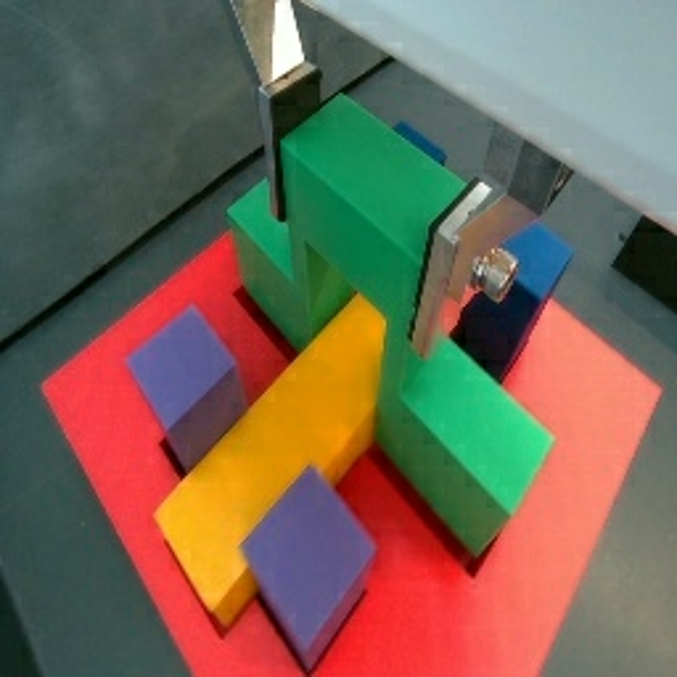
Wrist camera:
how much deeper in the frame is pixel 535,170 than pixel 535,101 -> around 1.0 inches
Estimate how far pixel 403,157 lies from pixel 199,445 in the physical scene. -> around 4.3 inches
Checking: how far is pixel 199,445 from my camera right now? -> around 6.4 inches
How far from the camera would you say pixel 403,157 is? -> around 5.4 inches
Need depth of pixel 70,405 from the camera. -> around 8.0 inches
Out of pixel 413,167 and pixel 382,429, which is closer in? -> pixel 413,167
